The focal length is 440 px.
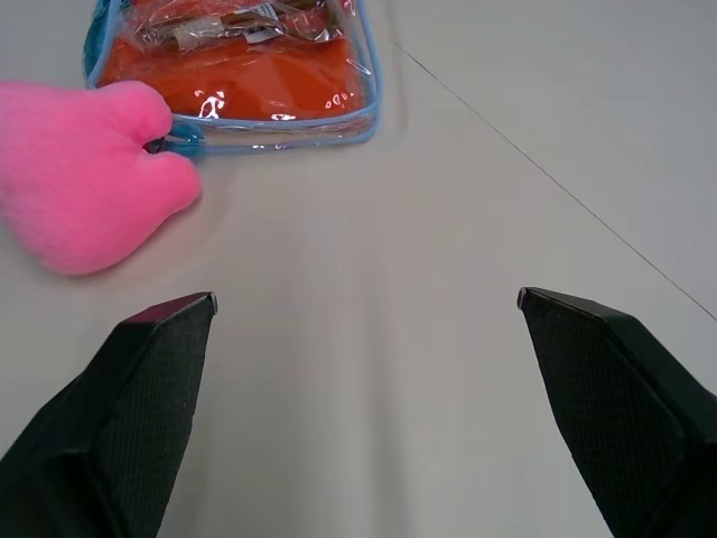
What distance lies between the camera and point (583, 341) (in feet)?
0.255

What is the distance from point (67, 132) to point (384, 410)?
19.4 cm

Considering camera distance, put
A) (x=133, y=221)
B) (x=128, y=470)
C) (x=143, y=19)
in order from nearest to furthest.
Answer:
(x=128, y=470) < (x=133, y=221) < (x=143, y=19)

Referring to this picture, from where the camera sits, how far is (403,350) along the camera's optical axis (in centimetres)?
22.2

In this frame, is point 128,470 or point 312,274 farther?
point 312,274

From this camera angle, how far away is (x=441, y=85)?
13.51 inches

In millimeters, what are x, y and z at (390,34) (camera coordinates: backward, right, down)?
(-378, 33, -201)

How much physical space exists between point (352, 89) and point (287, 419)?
0.228 metres

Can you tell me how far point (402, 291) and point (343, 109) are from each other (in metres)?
0.140

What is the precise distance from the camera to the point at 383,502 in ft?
0.603

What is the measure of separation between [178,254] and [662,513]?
0.235 meters

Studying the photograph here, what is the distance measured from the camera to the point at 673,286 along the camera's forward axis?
0.828 ft

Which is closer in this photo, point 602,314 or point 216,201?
point 602,314

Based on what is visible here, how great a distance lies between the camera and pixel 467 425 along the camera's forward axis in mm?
200

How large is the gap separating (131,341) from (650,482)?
0.263 feet

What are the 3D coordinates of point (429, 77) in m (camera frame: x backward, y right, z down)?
(-0.348, 0.061, -0.150)

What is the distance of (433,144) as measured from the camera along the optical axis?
306mm

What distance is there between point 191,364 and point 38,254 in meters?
0.170

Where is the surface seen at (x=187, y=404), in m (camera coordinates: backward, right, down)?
(-0.084, -0.031, 0.026)

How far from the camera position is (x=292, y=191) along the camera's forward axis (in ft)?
0.901

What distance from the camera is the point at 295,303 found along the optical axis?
0.768 ft

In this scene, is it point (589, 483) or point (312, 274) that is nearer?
point (589, 483)

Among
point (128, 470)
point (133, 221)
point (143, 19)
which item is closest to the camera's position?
point (128, 470)
